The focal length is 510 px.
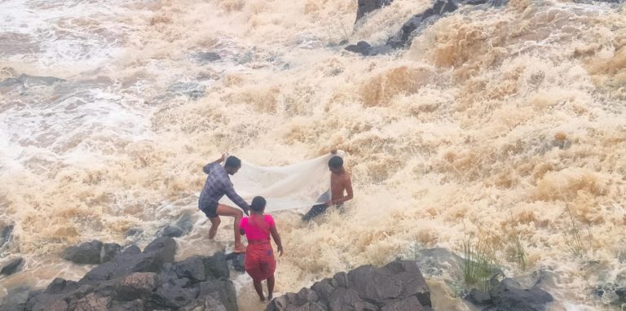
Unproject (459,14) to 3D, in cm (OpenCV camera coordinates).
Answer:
(321, -311, 1127)

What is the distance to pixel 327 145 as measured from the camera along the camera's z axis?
9117 millimetres

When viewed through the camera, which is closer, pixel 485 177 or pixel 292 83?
pixel 485 177

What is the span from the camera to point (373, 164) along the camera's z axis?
8234 mm

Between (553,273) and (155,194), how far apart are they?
6.18 metres

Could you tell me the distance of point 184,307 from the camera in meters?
4.82

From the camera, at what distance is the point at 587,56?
8.46m

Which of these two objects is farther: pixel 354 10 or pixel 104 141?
pixel 354 10

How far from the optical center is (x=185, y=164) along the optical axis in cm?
933

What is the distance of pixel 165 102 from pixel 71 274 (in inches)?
249

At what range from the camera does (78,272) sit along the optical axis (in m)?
6.77

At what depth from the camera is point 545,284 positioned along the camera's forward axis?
5000 millimetres

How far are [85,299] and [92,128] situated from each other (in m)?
6.81

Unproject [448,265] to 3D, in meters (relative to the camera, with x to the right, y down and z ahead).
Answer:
(1.47, 1.20, 5.57)

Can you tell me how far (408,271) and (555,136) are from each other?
3.34 meters

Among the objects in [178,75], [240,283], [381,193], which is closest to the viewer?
[240,283]

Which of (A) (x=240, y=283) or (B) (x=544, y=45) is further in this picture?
(B) (x=544, y=45)

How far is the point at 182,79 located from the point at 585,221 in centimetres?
1053

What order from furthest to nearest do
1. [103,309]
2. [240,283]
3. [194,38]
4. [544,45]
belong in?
[194,38]
[544,45]
[240,283]
[103,309]

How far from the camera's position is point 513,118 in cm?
784

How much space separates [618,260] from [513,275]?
0.98 meters

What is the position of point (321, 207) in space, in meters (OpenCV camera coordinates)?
(0.12, 0.70, 6.96)

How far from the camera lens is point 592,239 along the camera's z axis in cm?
533
